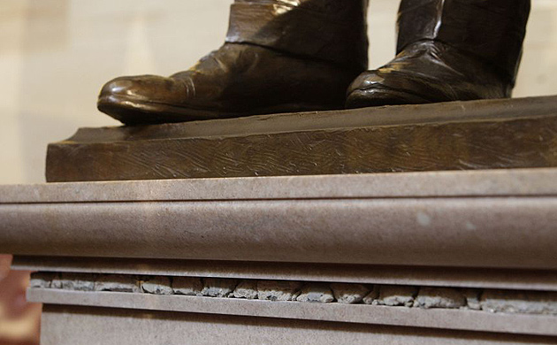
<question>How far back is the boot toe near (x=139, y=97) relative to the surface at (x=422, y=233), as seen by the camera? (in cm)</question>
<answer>27 cm.</answer>
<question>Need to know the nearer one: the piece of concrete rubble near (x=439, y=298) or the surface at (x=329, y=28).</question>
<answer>The piece of concrete rubble near (x=439, y=298).</answer>
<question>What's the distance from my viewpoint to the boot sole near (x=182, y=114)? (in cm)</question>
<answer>176 cm.</answer>
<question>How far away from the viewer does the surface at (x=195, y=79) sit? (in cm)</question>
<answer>177 cm.</answer>
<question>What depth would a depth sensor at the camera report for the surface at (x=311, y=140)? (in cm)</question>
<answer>158 cm.</answer>
